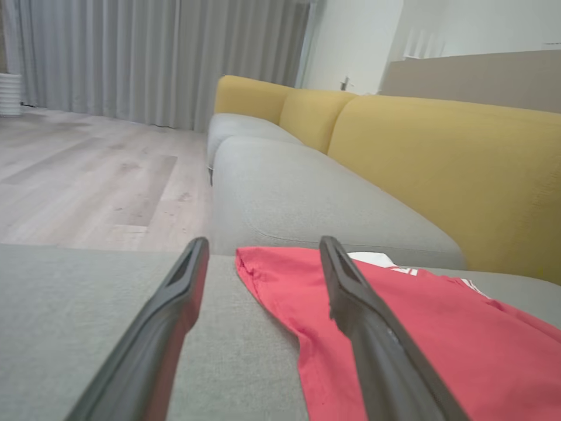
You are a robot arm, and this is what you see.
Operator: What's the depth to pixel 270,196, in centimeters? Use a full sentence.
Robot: Looking through the camera, pixel 270,196 is about 69 centimeters away.
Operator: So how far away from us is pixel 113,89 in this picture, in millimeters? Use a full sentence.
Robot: The camera is separated from pixel 113,89 by 3058 millimeters.
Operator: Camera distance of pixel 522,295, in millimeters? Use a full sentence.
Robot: The z-distance from the camera to pixel 522,295 is 448 millimeters.
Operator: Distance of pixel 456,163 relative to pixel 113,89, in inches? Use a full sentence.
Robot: The distance separating pixel 113,89 and pixel 456,163 is roughly 135 inches.
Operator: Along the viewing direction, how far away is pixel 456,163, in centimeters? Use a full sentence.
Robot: Pixel 456,163 has a depth from the camera of 82 centimeters.
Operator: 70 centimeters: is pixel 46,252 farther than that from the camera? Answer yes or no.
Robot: No
